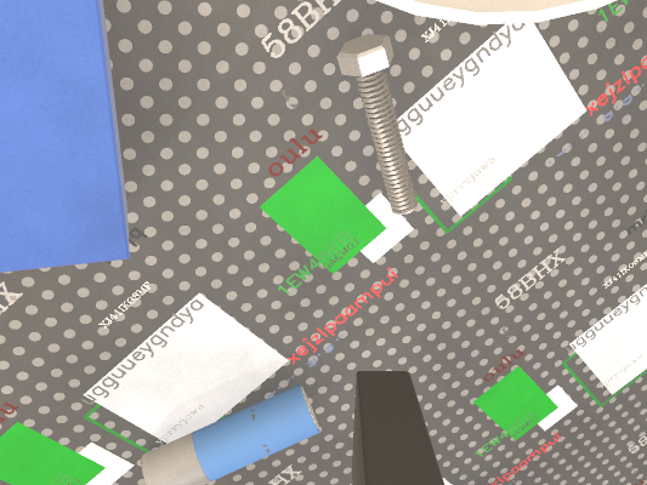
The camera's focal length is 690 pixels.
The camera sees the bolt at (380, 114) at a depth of 23 cm.
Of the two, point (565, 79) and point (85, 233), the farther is point (565, 79).
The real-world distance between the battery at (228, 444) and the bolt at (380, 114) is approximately 14 cm.
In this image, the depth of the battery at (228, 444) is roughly 28 cm.
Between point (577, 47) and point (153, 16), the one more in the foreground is point (153, 16).
